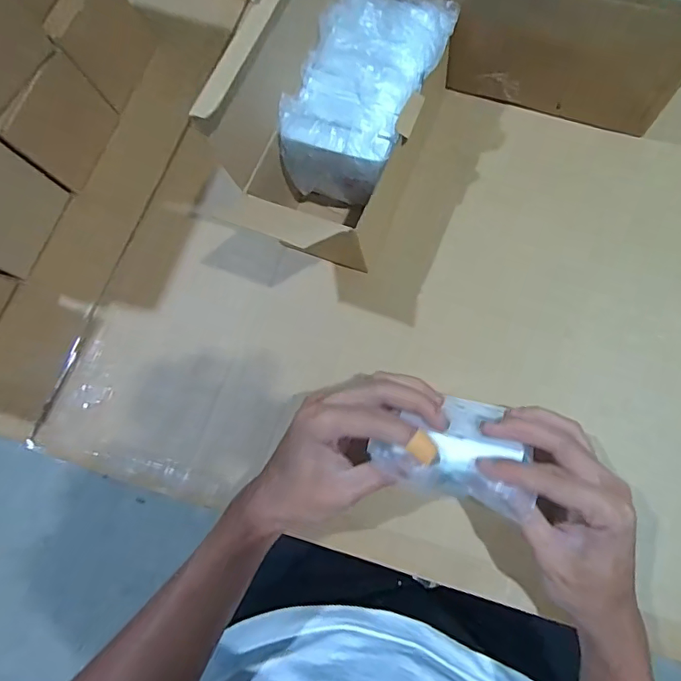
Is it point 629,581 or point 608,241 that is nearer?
point 629,581

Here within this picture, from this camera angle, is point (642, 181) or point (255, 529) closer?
point (255, 529)

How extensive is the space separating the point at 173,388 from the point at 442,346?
0.797 feet

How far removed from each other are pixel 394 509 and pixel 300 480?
0.326 feet

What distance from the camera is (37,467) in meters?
1.236

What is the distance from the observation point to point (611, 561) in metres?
0.275

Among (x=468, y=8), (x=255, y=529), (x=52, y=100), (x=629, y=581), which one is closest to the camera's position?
(x=629, y=581)

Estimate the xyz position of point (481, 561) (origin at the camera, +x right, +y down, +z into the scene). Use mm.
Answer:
(114, 171, 375)

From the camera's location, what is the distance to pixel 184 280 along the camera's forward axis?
474 millimetres

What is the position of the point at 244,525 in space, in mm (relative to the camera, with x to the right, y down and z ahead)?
(-59, 122, 351)

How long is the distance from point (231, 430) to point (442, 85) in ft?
1.269

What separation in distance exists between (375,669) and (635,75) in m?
0.542

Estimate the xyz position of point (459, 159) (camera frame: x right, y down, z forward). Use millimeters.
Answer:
(121, -180, 450)

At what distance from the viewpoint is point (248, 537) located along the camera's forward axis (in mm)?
354

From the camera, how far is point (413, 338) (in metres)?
0.456

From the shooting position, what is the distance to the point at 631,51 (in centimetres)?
35.6

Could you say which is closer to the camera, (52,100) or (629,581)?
(629,581)

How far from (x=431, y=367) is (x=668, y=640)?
0.280 m

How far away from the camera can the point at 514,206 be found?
0.436 metres

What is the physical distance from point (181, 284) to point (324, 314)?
0.449 feet

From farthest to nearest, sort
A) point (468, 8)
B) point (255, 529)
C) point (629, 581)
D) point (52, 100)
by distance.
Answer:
point (52, 100) > point (468, 8) > point (255, 529) > point (629, 581)

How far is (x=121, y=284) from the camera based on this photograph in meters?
0.477

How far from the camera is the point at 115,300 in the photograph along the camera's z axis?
473mm
